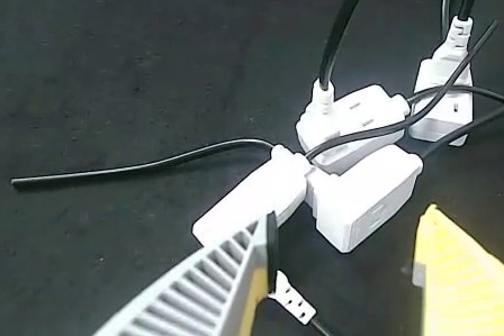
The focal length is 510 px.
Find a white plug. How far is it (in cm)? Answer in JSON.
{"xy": [351, 203], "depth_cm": 21.3}
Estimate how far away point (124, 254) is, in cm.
22.2
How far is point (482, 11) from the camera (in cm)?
33.9
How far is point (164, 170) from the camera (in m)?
0.249
